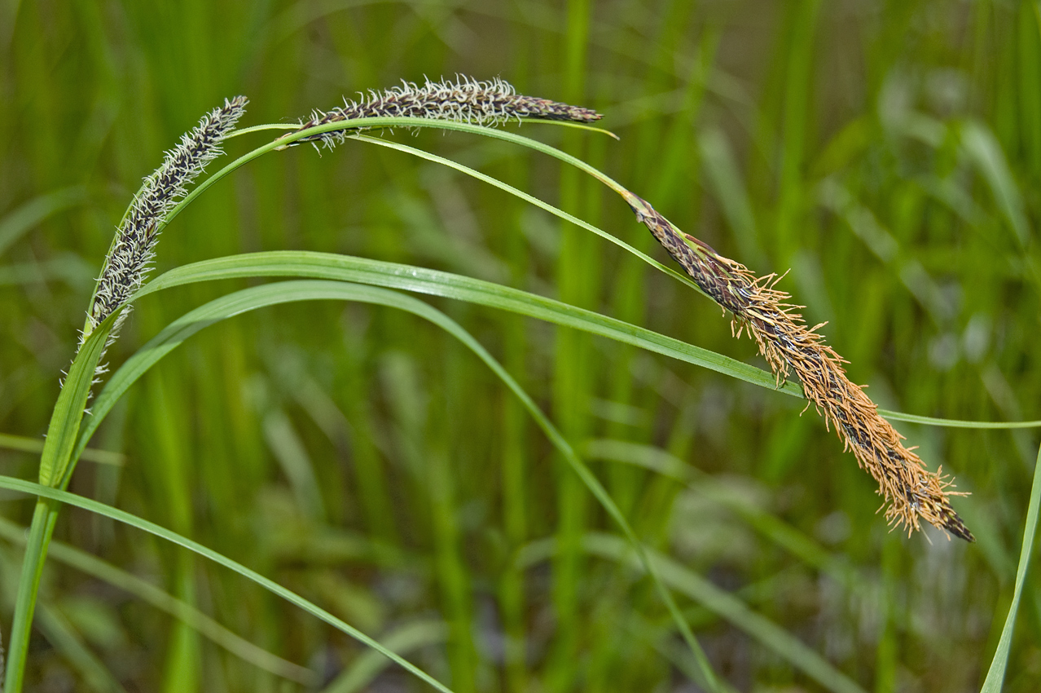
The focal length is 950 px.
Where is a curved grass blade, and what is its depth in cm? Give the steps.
Pixel: (494, 300)
Opposite edges: (163, 275), (1037, 425)
Size in pixels = √((1037 - 163)² + (425 - 275)²) = 887 px
True size ≈ 7.8 cm
Distance from the camera = focal length · true size / size in pixels = 950 · 7.8 / 887 = 8.4 cm
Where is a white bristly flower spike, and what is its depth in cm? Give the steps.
Pixel: (445, 107)
Opposite edges: (302, 122), (595, 112)
Size in pixels = √((595 - 302)² + (122 - 112)²) = 293 px
True size ≈ 2.4 cm
Distance from the camera = focal length · true size / size in pixels = 950 · 2.4 / 293 = 7.8 cm
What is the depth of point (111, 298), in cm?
7.9
